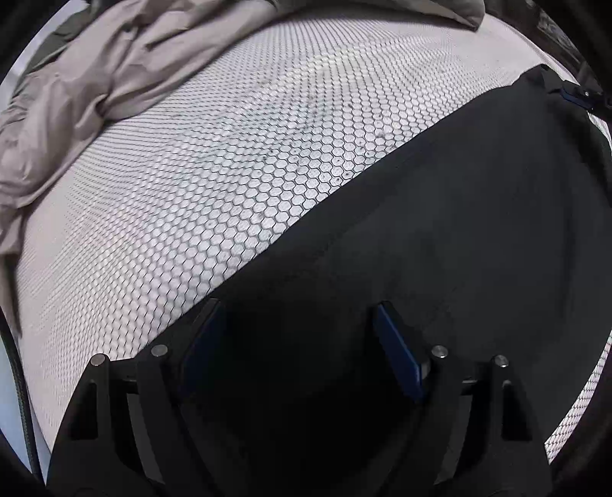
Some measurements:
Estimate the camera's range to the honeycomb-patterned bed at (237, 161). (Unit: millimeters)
Somewhere near 205 millimeters.
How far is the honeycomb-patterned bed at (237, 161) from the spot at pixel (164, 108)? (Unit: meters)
I get 0.202 meters.
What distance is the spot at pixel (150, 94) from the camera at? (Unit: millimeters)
Approximately 262 millimeters.
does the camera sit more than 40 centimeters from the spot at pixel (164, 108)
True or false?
False.
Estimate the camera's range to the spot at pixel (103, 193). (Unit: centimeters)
It's roughly 22.1 centimeters from the lens.
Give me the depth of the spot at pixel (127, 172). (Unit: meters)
Maybe 0.228 meters.
